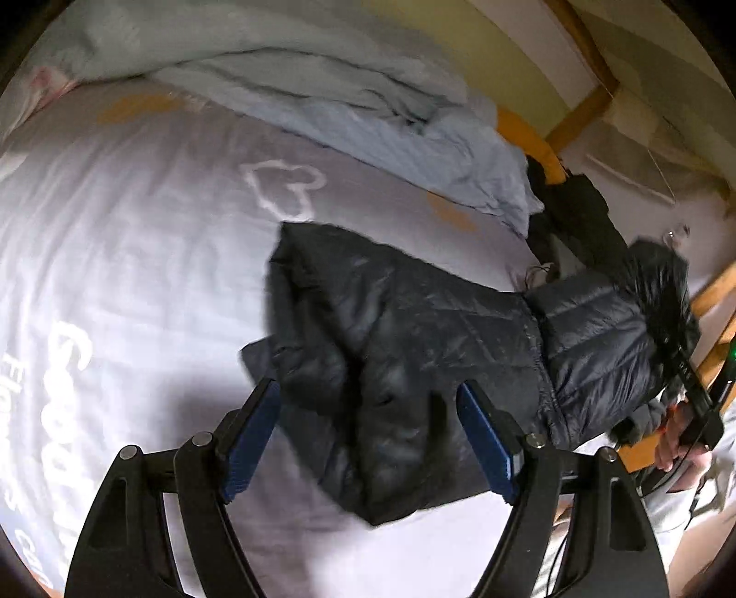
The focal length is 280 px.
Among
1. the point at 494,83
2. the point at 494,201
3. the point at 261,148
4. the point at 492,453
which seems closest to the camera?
the point at 492,453

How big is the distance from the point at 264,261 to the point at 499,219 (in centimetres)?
65.1

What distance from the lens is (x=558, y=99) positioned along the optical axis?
0.80 metres

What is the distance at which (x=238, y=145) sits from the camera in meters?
0.29

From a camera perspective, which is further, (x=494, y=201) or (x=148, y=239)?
(x=494, y=201)

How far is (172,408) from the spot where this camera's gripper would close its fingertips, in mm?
126

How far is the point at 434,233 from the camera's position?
418mm

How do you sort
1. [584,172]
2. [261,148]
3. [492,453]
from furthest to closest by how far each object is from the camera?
[584,172]
[261,148]
[492,453]

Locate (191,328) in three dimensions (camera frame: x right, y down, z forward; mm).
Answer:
(-123, 17, 171)

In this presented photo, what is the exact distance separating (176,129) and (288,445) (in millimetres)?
379

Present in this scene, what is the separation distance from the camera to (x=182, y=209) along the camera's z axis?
0.682 feet

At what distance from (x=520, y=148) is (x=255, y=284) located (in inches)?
38.52

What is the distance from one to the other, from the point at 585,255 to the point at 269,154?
813mm

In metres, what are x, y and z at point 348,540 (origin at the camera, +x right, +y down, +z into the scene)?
(-0.013, 0.171, 0.152)

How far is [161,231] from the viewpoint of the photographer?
187 mm

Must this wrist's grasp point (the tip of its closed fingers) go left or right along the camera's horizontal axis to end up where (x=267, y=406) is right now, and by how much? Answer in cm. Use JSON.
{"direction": "left", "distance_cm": 3.6}

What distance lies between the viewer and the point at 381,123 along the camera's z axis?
42.1cm

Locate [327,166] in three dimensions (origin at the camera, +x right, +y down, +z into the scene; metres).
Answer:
(-0.057, -0.201, 0.374)

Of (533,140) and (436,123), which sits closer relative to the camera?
(436,123)

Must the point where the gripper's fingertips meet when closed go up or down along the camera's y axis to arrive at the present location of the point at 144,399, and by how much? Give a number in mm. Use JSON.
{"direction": "down", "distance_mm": 24}

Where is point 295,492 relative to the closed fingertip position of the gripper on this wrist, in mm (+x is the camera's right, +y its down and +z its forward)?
(-48, 91, 24)

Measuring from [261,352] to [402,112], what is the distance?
639 mm

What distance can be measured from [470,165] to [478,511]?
63.2 cm

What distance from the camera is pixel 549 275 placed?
408 millimetres

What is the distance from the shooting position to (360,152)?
1.390 feet

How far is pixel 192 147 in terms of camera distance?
0.815 ft

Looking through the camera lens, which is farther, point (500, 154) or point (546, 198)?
point (546, 198)
